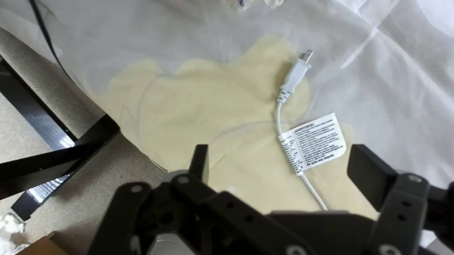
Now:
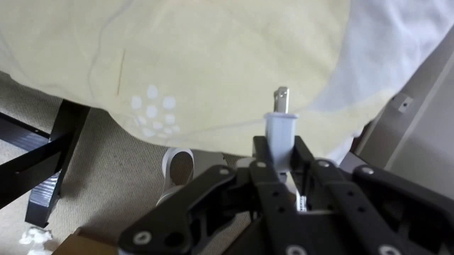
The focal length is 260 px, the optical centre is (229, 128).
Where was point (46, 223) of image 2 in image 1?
[29, 217]
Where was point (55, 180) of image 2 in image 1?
[60, 181]
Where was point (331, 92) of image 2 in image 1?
hidden
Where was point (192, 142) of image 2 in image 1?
hidden
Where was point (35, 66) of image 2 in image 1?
[150, 138]
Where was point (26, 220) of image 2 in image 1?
[12, 207]
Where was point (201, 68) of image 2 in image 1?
[273, 189]
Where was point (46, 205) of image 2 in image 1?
[39, 201]
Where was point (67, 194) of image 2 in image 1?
[60, 194]
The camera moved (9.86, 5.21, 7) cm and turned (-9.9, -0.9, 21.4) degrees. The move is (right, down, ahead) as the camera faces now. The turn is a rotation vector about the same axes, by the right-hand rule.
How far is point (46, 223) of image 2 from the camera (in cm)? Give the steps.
In image 1: (29, 217)
Lens distortion: small
Corrected for the turn = (29, 217) rotated by (9.9, 0.9, -21.4) degrees = (82, 230)
Parallax in x = 82 - 46 = 36 px
Pixels from centre = 82 - 229 = -147 px
Depth = (focal length * move right - pixels from centre * move ahead) / parallax = (260 * 9.86 - (-147) * 7) / 36 = (2563.6 - (-1029)) / 36 = 3592.6 / 36 = 99.8 cm
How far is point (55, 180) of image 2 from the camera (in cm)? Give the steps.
In image 1: (60, 181)
Lens distortion: small
Corrected for the turn = (60, 181) rotated by (9.9, 0.9, -21.4) degrees = (93, 190)
Parallax in x = 93 - 55 = 38 px
Pixels from centre = 93 - 229 = -136 px
Depth = (focal length * move right - pixels from centre * move ahead) / parallax = (260 * 9.86 - (-136) * 7) / 38 = (2563.6 - (-952)) / 38 = 3515.6 / 38 = 92.5 cm
